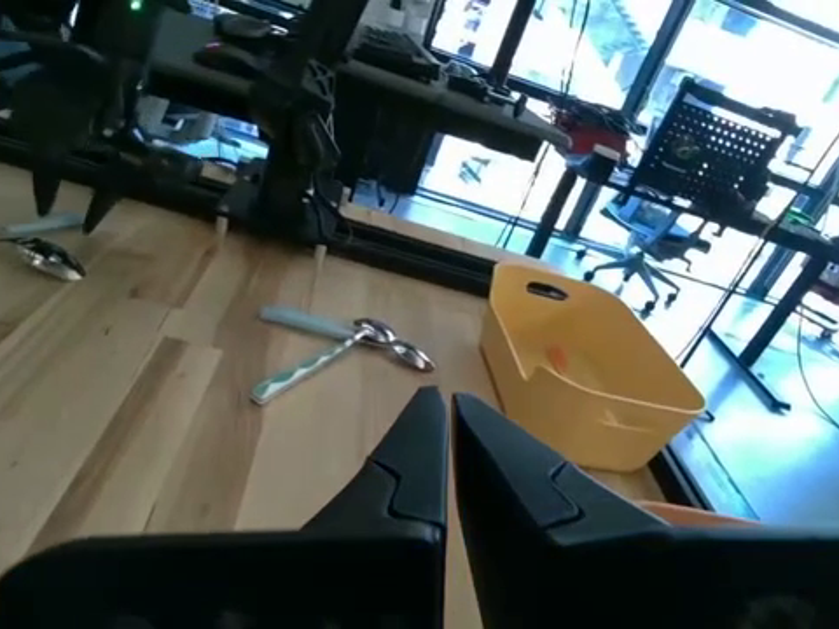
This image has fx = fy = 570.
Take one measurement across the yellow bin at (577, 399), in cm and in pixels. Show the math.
True size ≈ 21.5 cm
Edges: (493, 281), (654, 454)
Size in pixels = √((654 − 493)² + (454 − 281)²) = 236 px
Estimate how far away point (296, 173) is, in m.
0.599
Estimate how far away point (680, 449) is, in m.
0.482
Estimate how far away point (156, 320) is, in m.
0.435
